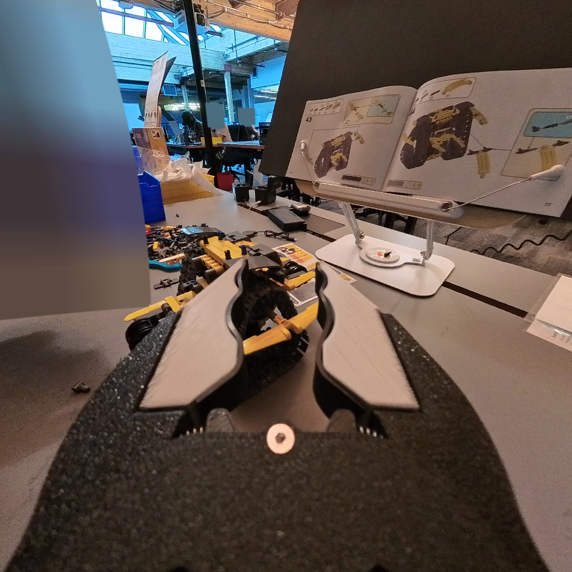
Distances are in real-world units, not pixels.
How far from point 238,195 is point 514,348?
792 mm

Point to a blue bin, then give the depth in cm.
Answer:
(151,198), 62.8 cm

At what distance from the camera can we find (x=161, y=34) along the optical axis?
4.886 m

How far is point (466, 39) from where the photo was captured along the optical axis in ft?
0.881

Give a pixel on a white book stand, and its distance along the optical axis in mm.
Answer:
(387,266), 435 mm

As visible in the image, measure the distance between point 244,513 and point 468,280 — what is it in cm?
48.5

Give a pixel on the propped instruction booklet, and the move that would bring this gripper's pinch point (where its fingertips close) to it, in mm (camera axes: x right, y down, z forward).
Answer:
(433, 136), offset (175, -163, 132)

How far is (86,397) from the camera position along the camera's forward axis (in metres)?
0.235

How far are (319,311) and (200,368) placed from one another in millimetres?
57

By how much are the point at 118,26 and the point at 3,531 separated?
7312 mm

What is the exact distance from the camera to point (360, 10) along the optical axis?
1.136 ft

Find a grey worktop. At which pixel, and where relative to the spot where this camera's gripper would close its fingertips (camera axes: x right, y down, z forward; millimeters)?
(464, 356), offset (204, 95, 121)

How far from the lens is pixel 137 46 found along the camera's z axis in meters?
4.749

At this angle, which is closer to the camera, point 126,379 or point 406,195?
point 126,379

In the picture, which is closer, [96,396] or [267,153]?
[96,396]

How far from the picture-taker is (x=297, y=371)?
0.848 ft

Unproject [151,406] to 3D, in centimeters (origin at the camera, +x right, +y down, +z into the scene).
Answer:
(-3.5, 3.1, 6.2)

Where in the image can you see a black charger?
[284,218]

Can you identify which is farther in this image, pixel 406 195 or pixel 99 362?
pixel 406 195

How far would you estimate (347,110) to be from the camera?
36.0 cm

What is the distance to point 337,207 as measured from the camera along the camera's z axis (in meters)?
3.351

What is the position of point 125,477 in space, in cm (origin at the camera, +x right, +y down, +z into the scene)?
(-3.1, 3.7, 4.6)
